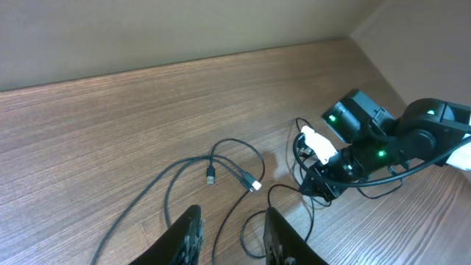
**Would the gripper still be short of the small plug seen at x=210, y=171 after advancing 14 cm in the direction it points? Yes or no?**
Yes

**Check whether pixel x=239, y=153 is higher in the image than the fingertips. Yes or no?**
Yes

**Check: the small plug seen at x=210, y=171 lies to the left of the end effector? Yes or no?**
Yes

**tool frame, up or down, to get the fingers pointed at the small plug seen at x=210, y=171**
Down

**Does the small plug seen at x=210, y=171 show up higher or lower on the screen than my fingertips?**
Higher

